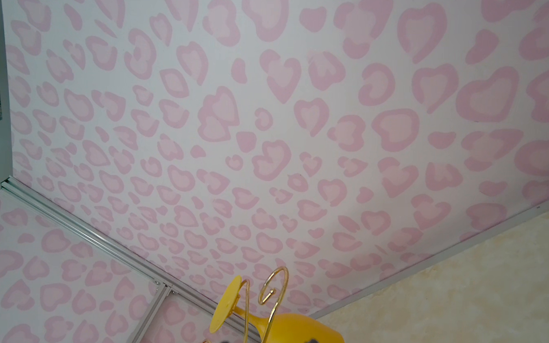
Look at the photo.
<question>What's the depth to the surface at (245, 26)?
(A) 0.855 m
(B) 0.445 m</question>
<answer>(B)</answer>
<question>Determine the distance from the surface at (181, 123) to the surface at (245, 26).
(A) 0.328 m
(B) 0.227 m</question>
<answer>(B)</answer>
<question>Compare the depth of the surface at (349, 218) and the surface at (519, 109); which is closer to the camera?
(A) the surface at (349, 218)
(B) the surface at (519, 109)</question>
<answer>(B)</answer>
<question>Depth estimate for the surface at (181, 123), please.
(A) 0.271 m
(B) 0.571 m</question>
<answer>(B)</answer>
